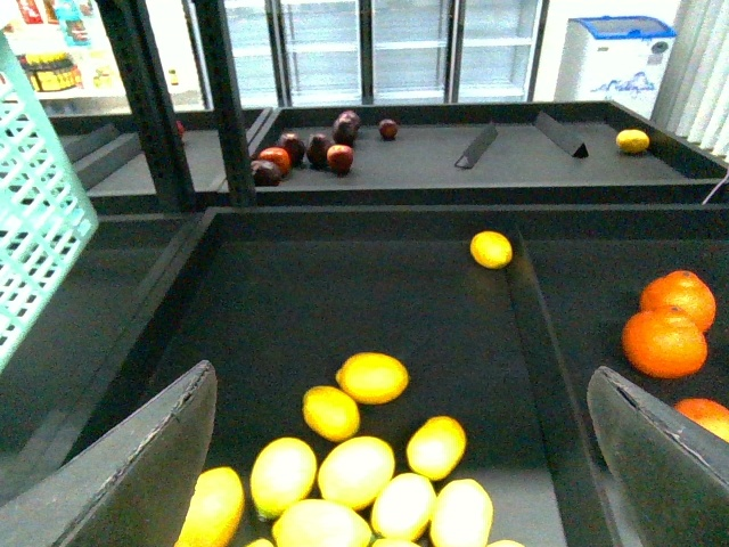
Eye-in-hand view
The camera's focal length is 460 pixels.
Query: How far would I have to move to get from pixel <367, 370> to the basket wall at <34, 228> in a straight line in centimeters? Return JSON.
Result: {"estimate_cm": 39.6}
Query: Depth of the basket wall at <34, 228> from the viewer in centimeters? Return JSON.
Result: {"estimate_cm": 37.2}
Query: Quick one: pixel <22, 163> nearer the lens than pixel <367, 370>? Return JSON.
Result: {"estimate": true}
Query: What's the camera depth reading for pixel <120, 30> in centimeters? Return JSON.
Result: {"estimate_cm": 76.9}
Query: distance from pixel <710, 313> to pixel <350, 475> in centimeters? Return JSON.
Result: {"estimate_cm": 56.8}
Query: Which lies at a shorter distance from the camera: pixel <710, 313> or pixel <350, 475>? Return JSON.
Result: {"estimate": "pixel <350, 475>"}
Query: what depth is pixel <433, 280> at
I need it in centimeters. Return JSON.
Result: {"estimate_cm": 84.5}
